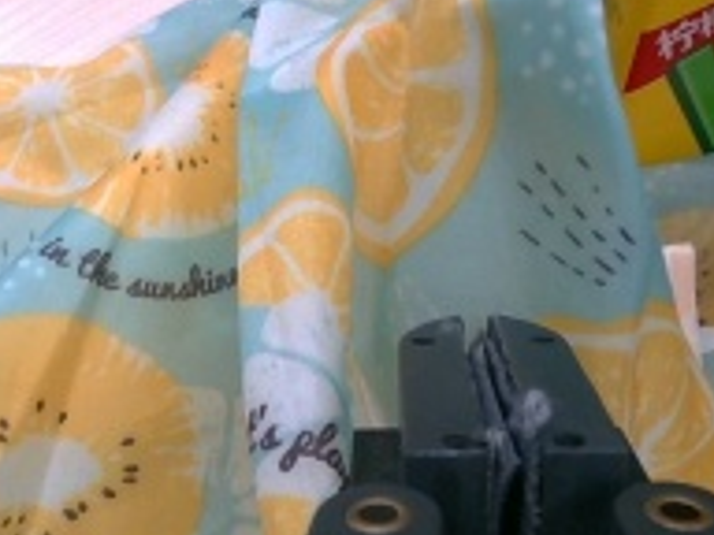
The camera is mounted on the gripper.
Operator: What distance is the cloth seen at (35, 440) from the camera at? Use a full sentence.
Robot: The camera is separated from the cloth seen at (35, 440) by 0.14 meters.
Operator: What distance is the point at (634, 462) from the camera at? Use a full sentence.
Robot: The camera is separated from the point at (634, 462) by 0.08 meters.
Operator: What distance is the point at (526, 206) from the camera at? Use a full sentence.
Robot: The camera is separated from the point at (526, 206) by 0.12 meters.
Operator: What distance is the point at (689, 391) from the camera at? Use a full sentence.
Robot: The camera is separated from the point at (689, 391) by 0.11 meters.
